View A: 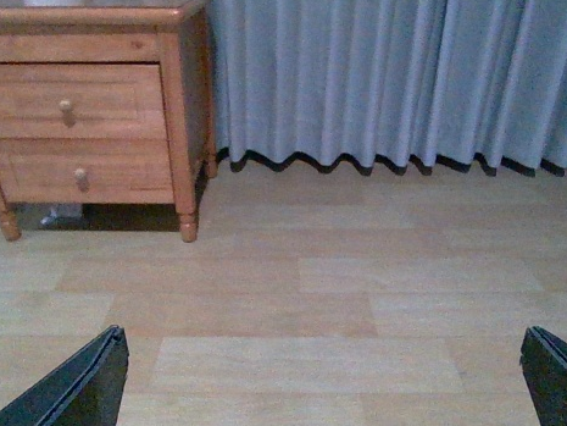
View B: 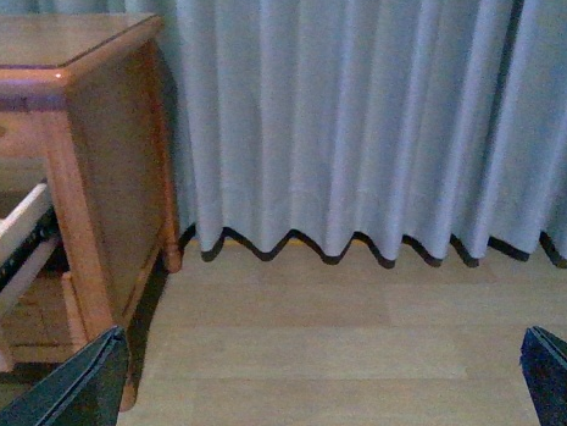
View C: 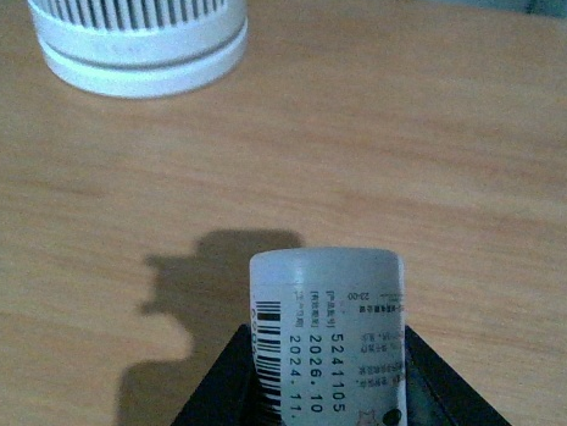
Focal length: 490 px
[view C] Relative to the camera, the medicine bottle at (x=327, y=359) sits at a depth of 8 cm.
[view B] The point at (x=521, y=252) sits 111 cm from the camera.
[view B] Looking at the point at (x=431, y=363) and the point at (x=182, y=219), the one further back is the point at (x=182, y=219).
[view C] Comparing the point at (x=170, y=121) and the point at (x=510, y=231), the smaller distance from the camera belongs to the point at (x=510, y=231).
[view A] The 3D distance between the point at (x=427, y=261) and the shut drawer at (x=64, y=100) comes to 83 cm.
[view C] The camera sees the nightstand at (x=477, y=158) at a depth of 24 cm.
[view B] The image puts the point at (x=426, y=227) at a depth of 106 cm.
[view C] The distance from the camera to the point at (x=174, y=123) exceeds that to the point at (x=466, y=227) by 4 cm.
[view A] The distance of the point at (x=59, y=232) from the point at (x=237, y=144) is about 53 cm.
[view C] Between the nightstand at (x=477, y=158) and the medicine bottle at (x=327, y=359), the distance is 20 cm.
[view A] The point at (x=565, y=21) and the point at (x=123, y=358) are 141 cm apart.
